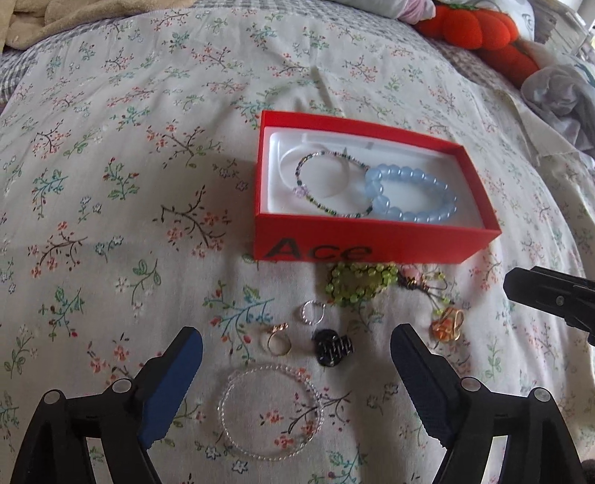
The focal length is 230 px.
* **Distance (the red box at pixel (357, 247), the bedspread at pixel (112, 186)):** 0.203m.
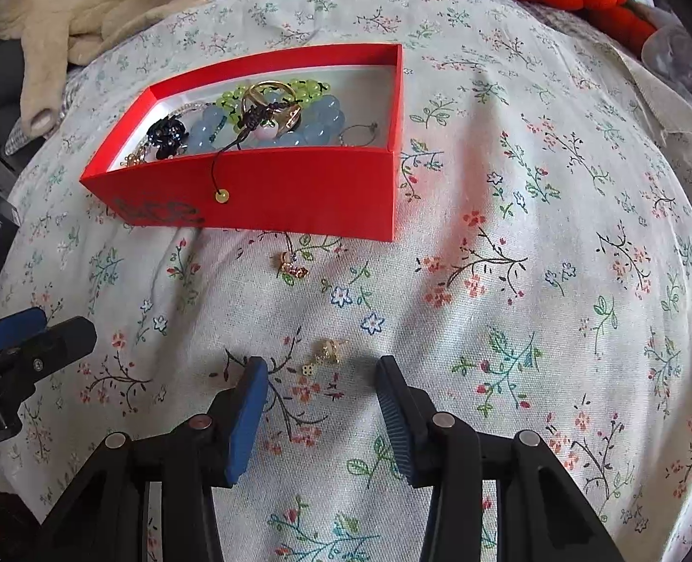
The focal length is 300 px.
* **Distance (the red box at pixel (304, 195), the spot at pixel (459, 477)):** 0.110m.
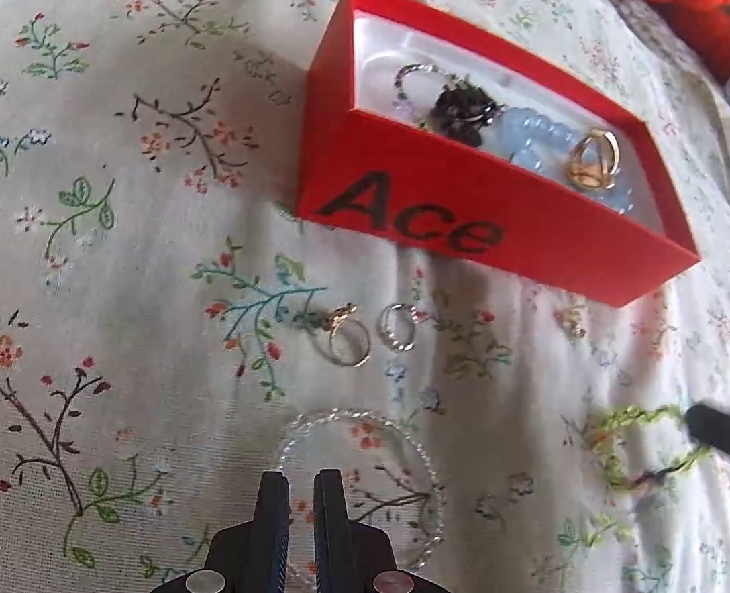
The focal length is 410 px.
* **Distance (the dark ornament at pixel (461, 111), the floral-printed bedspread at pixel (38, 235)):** 0.156m.
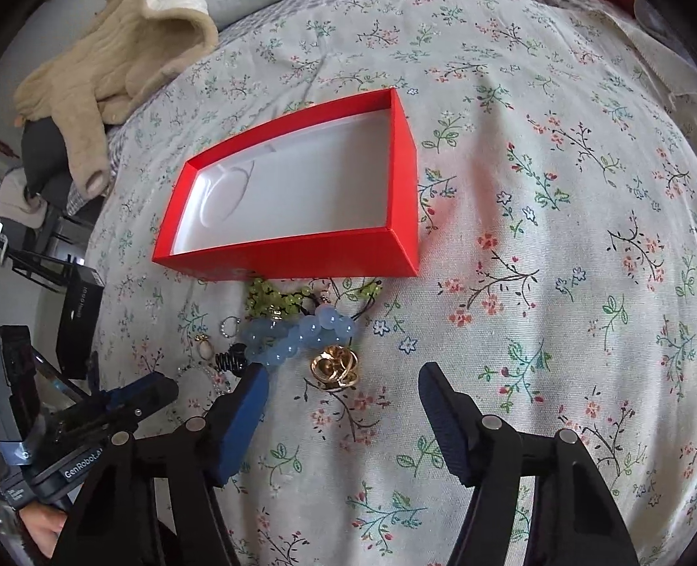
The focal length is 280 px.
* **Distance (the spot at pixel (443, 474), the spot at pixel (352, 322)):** 0.099m.
